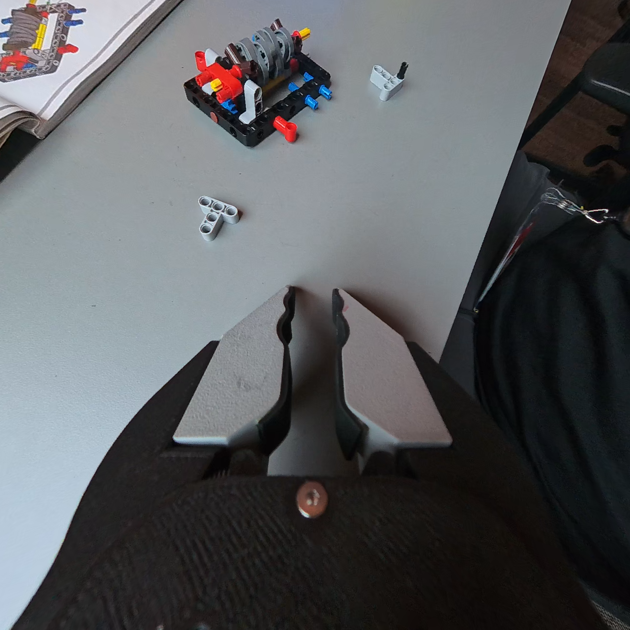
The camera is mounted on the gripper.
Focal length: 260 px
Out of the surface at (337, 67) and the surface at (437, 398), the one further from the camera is the surface at (337, 67).
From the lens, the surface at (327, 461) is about 5.3in away.
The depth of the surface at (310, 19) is 8.4in.
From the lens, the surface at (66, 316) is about 5.3in away.
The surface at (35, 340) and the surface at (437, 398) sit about 7.2in from each other.
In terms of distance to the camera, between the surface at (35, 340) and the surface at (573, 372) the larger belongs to the surface at (573, 372).
